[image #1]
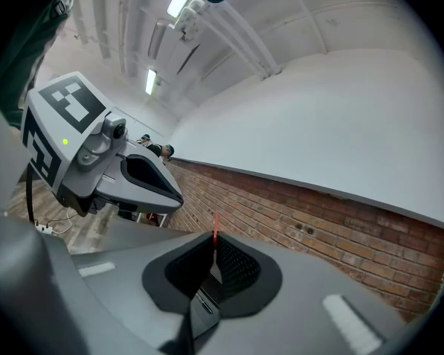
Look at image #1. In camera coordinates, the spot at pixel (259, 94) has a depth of 105.7 centimeters.
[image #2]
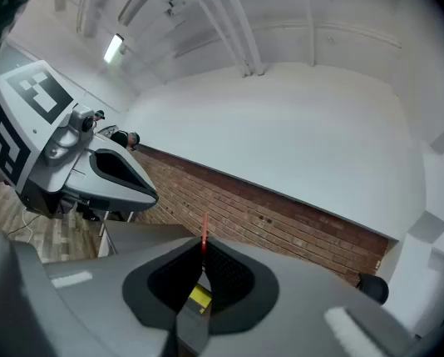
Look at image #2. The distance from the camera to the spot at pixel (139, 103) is 281.3 centimeters.
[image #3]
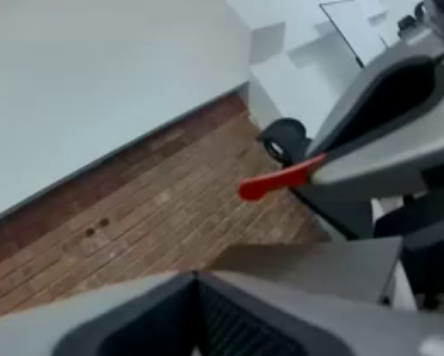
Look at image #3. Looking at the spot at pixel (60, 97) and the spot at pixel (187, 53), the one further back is the spot at pixel (187, 53).
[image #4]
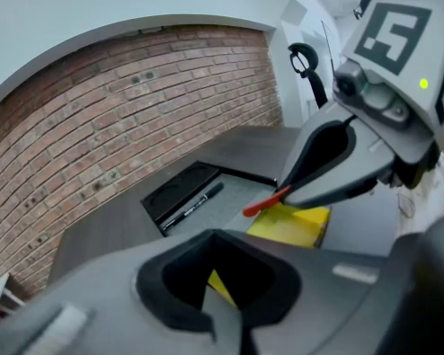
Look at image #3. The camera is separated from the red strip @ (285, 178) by 15.7 centimeters.
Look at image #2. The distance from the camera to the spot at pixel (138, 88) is 285.7 centimeters.
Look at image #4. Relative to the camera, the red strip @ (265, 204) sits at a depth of 13.8 centimeters.
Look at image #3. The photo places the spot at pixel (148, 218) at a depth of 105.1 centimeters.
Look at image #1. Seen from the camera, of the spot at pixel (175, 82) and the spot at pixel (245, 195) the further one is the spot at pixel (175, 82).
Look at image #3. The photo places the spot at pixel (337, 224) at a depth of 87.3 centimeters.
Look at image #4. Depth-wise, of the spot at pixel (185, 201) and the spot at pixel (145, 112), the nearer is the spot at pixel (185, 201).
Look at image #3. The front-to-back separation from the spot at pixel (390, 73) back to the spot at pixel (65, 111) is 68.7 centimeters.
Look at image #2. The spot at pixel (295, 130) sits 91.3 centimeters from the camera.
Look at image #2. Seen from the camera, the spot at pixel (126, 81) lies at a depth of 254.4 centimeters.
